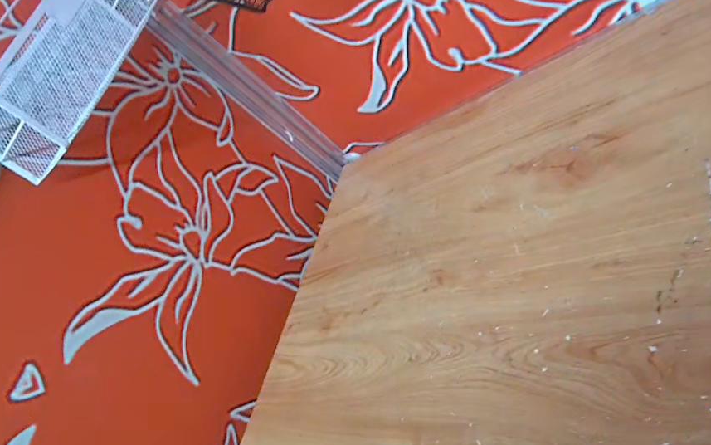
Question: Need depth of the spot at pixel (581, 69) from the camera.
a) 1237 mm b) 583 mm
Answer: b) 583 mm

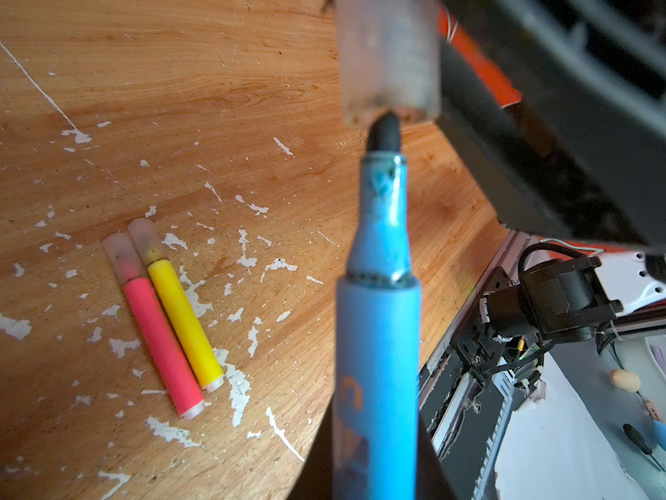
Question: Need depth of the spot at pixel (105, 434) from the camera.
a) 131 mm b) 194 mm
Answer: b) 194 mm

